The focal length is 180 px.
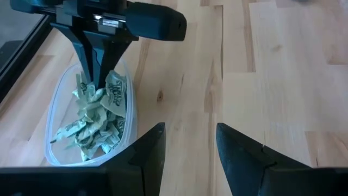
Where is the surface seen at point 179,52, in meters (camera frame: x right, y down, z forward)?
(0.006, -0.074, 0.279)

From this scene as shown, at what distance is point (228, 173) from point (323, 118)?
0.175 m

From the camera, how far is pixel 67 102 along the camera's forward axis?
0.268 metres

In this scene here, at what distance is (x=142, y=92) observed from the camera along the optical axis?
25.3 centimetres

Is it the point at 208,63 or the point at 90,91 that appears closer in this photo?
the point at 90,91

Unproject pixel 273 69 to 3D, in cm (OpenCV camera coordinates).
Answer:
(13.1, -4.1, 23.5)

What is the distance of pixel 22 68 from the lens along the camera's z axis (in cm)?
32.2

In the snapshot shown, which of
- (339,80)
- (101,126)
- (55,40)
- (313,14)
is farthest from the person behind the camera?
(55,40)

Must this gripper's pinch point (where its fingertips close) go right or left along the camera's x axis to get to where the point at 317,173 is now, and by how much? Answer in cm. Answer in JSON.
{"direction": "right", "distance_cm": 2.2}

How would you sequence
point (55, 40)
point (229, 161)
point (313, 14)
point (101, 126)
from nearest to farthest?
point (229, 161) → point (101, 126) → point (313, 14) → point (55, 40)

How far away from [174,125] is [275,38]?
19.8 centimetres

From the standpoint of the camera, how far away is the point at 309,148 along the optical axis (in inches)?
7.12

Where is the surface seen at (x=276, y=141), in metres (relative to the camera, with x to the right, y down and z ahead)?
(0.109, 0.046, 0.190)

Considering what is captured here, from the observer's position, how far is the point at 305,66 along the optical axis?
229 mm

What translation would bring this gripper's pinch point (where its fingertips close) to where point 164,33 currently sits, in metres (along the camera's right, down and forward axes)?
(-0.019, -0.071, 0.031)

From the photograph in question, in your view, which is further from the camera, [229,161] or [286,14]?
[286,14]

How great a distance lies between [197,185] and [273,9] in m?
0.299

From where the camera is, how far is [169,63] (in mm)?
272

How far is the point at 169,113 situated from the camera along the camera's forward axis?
229 millimetres

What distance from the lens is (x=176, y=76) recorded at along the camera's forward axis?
0.843 ft

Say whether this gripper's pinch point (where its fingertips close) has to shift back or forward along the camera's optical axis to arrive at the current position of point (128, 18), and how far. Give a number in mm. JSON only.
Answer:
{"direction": "forward", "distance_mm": 37}

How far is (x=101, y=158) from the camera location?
182 millimetres

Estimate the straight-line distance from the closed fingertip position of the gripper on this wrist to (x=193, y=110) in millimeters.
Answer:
117

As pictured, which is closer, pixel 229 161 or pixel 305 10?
pixel 229 161

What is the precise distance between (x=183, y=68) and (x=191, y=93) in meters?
0.046

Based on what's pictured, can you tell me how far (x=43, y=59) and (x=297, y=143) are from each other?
0.424m

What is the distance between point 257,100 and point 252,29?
0.417 ft
